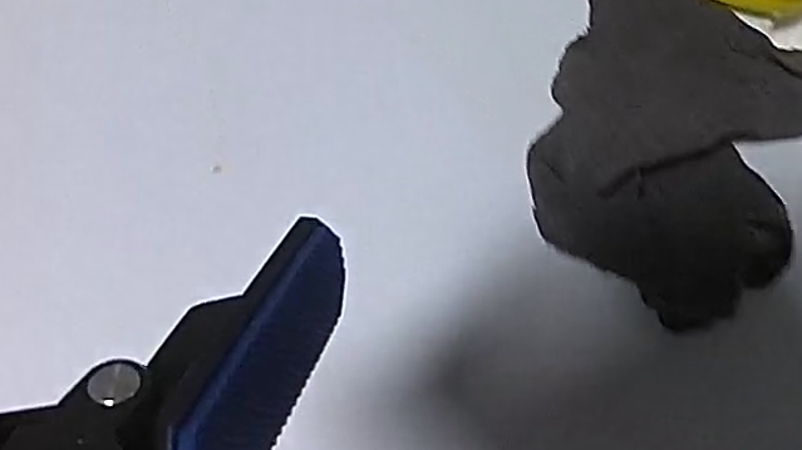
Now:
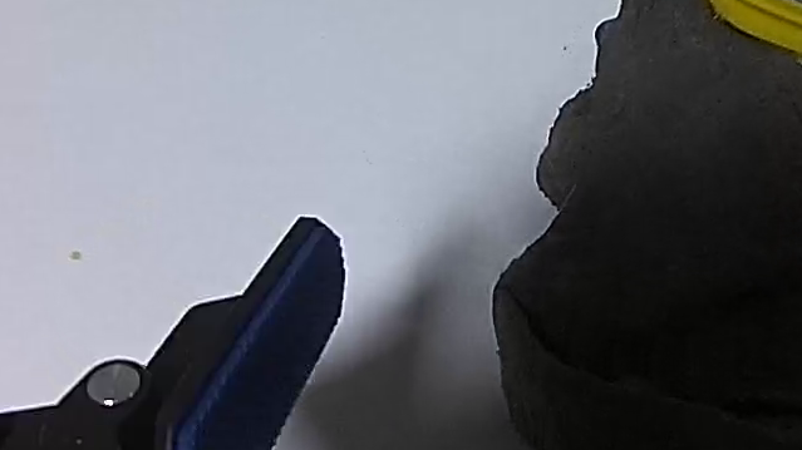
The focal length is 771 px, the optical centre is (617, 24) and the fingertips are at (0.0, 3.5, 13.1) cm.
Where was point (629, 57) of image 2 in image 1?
[611, 13]
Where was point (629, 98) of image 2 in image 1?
[612, 41]
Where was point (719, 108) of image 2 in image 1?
[676, 46]
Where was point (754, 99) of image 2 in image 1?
[701, 39]
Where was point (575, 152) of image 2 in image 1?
[576, 76]
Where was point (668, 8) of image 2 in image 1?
out of view
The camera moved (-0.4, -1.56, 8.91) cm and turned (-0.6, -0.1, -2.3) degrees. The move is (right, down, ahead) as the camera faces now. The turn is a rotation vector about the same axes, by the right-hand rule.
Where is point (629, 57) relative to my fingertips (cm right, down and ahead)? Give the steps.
Same point in image 1: (611, 13)
Lens distortion: small
Corrected for the turn = (611, 13) rotated by (0.6, 0.1, 2.3) degrees = (613, 5)
Parallax in y = 5 - 57 = -52 px
Pixels from centre = 5 - 24 = -19 px
Depth = (focal length * move down - pixels from centre * move ahead) / parallax = (771 * (-1.56) - (-19) * 8.91) / (-52) = (-1202.76 - (-169.29)) / (-52) = -1033.47 / (-52) = 19.9 cm
Right of the camera = (x - centre x) * depth / focal length = (629 - 617) * 19.9 / 771 = 0.3 cm
Down from the camera = (y - centre y) * depth / focal length = (57 - 24) * 19.9 / 771 = 0.9 cm
From the fingertips = (right, down, depth) - fingertips = (0.3, 0.9, 19.9) - (0.0, 3.5, 13.1) = (0.3, -2.6, 6.8) cm
Between the fingers? no
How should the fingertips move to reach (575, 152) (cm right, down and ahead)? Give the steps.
Same point in image 1: (576, 76)
Lens distortion: small
Corrected for the turn = (576, 76) rotated by (0.6, 0.1, 2.3) degrees = (575, 66)
Parallax in y = 66 - 152 = -86 px
Pixels from centre = 66 - 24 = 42 px
Depth = (focal length * move down - pixels from centre * move ahead) / parallax = (771 * (-1.56) - 42 * 8.91) / (-86) = (-1202.76 - 374.22) / (-86) = -1576.98 / (-86) = 18.3 cm
Right of the camera = (x - centre x) * depth / focal length = (575 - 617) * 18.3 / 771 = -1.0 cm
Down from the camera = (y - centre y) * depth / focal length = (152 - 24) * 18.3 / 771 = 3.0 cm
From the fingertips = (right, down, depth) - fingertips = (-1.0, 3.0, 18.3) - (0.0, 3.5, 13.1) = (-1.0, -0.5, 5.2) cm
Between the fingers? no
